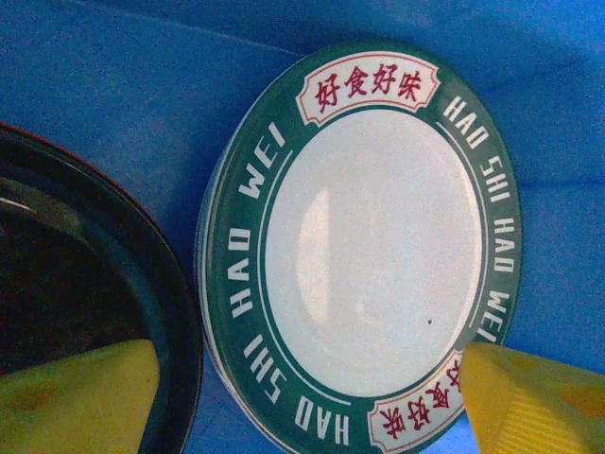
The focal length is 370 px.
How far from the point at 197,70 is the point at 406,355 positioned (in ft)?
0.540

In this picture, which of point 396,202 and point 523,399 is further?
point 396,202

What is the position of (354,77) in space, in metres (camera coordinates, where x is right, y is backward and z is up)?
(0.021, -0.147, 0.060)

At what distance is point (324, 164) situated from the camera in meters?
0.163

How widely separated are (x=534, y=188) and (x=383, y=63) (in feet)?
0.381

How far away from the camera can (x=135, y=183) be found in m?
0.134

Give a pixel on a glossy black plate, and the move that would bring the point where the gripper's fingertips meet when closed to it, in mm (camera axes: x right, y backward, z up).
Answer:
(66,274), offset (-75, -21, 19)

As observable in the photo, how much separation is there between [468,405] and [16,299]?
0.130 meters

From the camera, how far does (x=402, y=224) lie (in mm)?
192

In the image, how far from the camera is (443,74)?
0.545 feet

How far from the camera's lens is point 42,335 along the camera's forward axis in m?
0.112

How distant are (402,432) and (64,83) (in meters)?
0.194

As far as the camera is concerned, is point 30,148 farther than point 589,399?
Yes

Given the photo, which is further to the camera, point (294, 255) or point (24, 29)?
point (294, 255)

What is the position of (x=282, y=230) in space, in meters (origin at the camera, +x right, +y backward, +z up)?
(-0.008, -0.153, -0.002)

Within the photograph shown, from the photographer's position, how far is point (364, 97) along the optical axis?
15.5cm

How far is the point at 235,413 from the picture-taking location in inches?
6.25

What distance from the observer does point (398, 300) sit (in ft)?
0.629

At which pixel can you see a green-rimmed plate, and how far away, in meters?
(373,251), 0.183 meters
